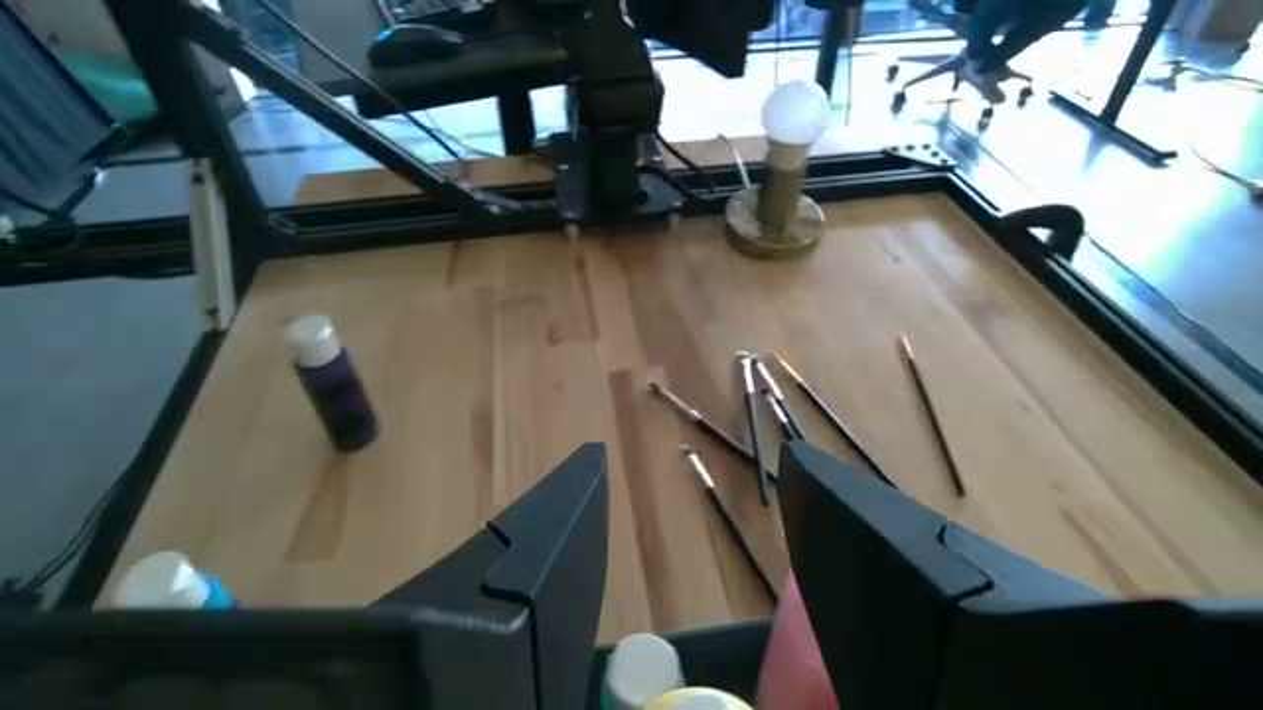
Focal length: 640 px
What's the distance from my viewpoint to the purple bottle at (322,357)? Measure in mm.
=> Approx. 396 mm
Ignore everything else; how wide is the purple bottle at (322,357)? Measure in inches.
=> Approx. 1.2 in
